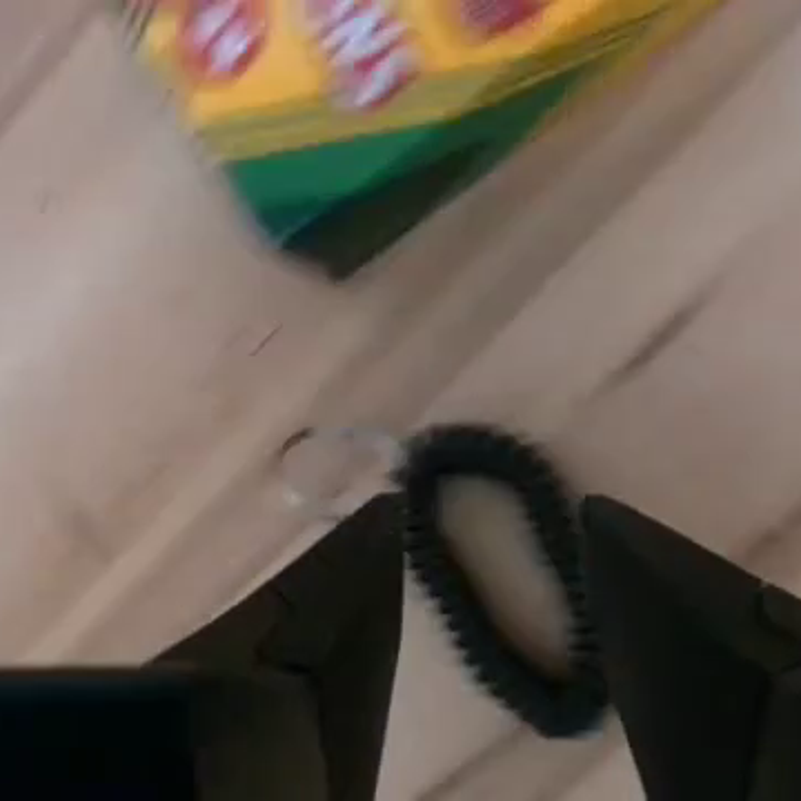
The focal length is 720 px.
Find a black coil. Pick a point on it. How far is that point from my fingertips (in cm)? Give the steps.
Where the fingertips would meet: at (497, 532), depth: about 11.0 cm
Black coil: at (452, 452), depth: about 13.6 cm
Ahead = object depth - fingertip depth = 13.6 - 11.0 = 2.6 cm
Right of the fingertips: about -0.6 cm
Down from the fingertips: about -1.0 cm
Straight-line distance = sqrt(ahead^2 + right^2 + down^2) = sqrt(2.6^2 + (-0.6)^2 + (-1.0)^2) = 2.8 cm
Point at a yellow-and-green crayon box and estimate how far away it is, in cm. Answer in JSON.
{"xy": [359, 99], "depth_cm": 11.2}
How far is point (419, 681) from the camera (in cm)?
13.8
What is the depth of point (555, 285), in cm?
13.3
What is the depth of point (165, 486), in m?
0.150
